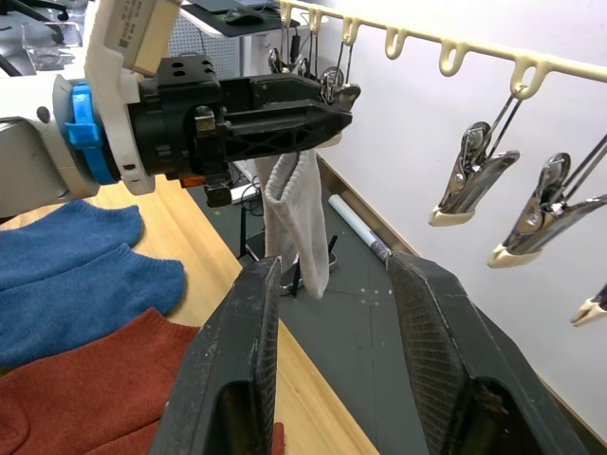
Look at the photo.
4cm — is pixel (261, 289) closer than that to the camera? no
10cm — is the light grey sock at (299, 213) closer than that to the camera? no
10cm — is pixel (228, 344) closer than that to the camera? yes
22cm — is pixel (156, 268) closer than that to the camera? no
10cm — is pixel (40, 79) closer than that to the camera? no
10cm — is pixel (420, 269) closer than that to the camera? yes
